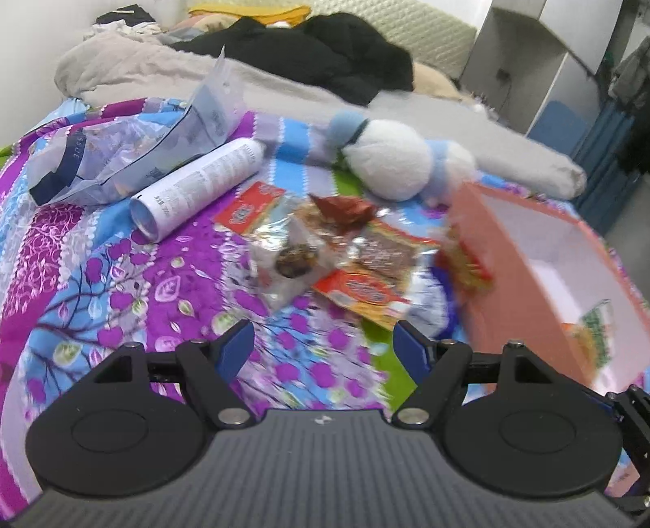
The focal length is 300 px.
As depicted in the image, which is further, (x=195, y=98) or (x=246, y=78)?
(x=246, y=78)

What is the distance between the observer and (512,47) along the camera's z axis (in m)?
1.52

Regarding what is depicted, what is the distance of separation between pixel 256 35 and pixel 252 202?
48.4cm

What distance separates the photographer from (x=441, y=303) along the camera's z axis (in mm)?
309

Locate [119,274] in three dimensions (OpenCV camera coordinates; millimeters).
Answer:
(-204, 19, 251)

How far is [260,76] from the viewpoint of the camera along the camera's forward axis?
1.750 ft

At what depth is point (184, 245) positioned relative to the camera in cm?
30.6

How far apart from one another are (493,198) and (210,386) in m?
0.42

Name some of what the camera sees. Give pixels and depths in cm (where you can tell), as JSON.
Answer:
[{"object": "open pink box", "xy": [519, 284], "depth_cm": 25.4}, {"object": "white spray can", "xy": [199, 187], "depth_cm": 32.3}, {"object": "crumpled clear plastic bag", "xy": [132, 156]}]

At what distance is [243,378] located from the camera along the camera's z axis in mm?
208

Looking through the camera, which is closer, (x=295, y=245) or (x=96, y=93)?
(x=295, y=245)

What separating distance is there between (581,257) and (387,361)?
0.47 meters

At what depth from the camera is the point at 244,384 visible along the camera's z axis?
206 mm

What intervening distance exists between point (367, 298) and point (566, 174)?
42.81 inches

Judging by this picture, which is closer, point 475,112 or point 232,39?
point 232,39

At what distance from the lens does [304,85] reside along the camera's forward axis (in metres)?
0.58

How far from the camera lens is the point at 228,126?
385 millimetres

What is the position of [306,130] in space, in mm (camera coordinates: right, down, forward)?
(-32, -211, 482)
